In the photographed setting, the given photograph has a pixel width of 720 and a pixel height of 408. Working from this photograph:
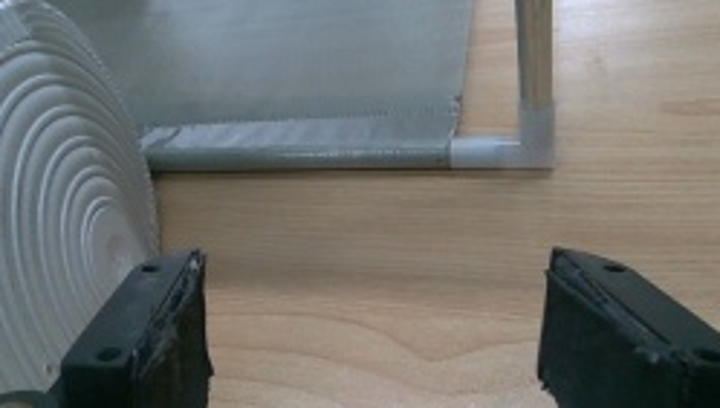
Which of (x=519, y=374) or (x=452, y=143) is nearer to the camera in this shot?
(x=519, y=374)

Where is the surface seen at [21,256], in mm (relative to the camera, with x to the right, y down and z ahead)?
(-82, 12, 146)

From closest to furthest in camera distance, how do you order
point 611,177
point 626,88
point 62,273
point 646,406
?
point 646,406 < point 62,273 < point 611,177 < point 626,88

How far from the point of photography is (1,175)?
14.6cm

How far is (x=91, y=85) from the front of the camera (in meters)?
0.200

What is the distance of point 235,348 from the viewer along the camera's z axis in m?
0.201

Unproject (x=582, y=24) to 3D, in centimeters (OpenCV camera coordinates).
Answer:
(9.3, -7.4, 27.6)

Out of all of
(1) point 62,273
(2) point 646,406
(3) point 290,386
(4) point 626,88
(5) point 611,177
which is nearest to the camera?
(2) point 646,406

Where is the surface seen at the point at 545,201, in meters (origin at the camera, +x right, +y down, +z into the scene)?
(0.062, -0.001, 0.217)

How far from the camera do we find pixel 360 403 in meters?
0.180

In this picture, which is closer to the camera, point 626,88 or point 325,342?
point 325,342

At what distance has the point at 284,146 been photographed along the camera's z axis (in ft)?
0.830

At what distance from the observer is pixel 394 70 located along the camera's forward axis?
280 mm

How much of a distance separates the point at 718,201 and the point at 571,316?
0.140 meters

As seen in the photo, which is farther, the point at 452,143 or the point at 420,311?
the point at 452,143

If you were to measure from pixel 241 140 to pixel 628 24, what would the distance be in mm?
166

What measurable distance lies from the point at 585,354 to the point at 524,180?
0.143 m

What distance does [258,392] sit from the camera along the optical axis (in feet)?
0.618

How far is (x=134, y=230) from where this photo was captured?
0.207 m

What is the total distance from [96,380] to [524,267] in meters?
0.158

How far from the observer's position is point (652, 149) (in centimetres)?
22.4

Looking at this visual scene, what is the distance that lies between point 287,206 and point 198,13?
0.165 m

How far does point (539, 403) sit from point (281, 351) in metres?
0.078
